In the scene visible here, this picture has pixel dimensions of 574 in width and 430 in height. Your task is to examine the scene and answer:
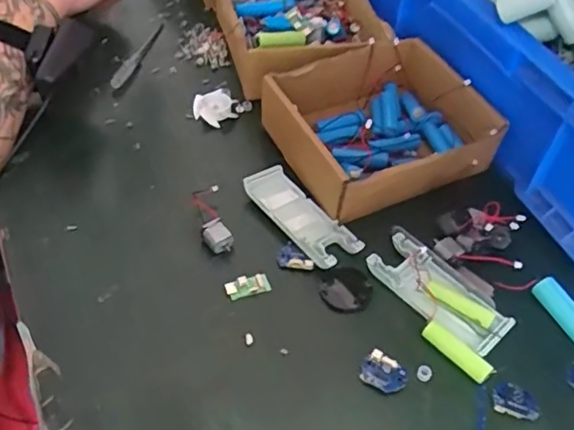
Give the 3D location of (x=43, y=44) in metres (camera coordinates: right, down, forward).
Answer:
(-0.199, -0.139, 0.483)

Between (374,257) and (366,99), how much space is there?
0.613ft

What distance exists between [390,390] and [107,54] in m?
0.42

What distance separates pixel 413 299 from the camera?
0.42 meters

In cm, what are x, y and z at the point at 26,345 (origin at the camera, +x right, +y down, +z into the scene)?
(-17.2, 8.6, 39.0)

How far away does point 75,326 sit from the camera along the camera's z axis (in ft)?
1.32

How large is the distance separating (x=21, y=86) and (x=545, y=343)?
1.459 feet

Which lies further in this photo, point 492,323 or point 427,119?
point 427,119

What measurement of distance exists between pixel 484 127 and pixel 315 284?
0.19m

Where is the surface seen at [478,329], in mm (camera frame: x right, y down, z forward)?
(131, 78, 406)

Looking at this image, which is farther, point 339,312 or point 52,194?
point 52,194

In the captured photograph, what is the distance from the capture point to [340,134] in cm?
52.0

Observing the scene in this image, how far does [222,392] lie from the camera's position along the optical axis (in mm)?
381

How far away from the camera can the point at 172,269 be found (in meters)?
0.44

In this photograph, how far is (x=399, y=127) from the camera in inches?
20.48

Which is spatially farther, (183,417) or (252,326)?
(252,326)

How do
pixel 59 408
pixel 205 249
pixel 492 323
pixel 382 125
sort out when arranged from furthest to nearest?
1. pixel 382 125
2. pixel 205 249
3. pixel 492 323
4. pixel 59 408

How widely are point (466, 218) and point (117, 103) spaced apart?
0.33m

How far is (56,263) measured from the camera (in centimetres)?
44.0

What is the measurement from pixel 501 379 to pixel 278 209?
7.94 inches

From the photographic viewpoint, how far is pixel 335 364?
394 mm

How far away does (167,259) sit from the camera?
447 millimetres

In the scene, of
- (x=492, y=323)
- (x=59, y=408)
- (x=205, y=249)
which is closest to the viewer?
(x=59, y=408)
